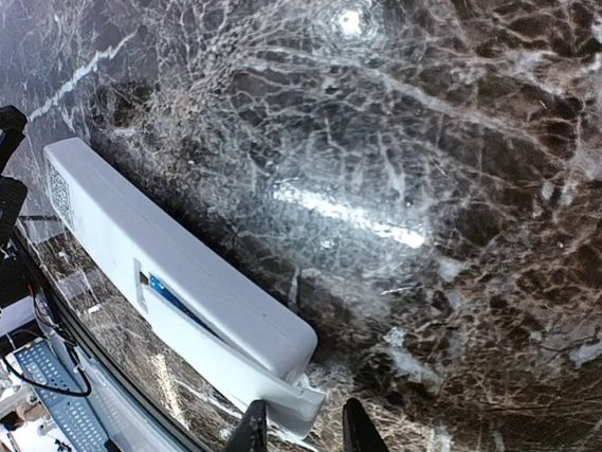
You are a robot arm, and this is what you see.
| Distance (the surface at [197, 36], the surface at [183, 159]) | 38 millimetres |
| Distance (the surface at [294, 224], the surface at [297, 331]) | 29 millimetres |
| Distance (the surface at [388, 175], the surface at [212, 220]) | 61 millimetres |
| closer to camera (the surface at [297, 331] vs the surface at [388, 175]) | the surface at [388, 175] |
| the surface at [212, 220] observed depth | 111 millimetres |
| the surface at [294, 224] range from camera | 91 millimetres |
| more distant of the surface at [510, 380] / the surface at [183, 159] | the surface at [183, 159] |
